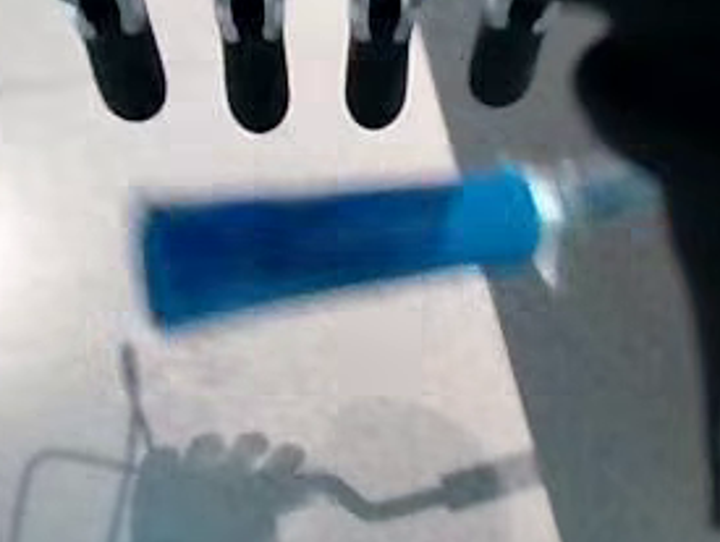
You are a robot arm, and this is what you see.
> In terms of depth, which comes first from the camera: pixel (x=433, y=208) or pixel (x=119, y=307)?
pixel (x=433, y=208)
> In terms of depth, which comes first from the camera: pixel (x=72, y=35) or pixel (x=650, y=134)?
pixel (x=650, y=134)
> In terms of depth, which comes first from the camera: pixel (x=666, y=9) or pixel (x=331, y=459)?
pixel (x=666, y=9)
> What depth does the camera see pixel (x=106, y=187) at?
46 cm
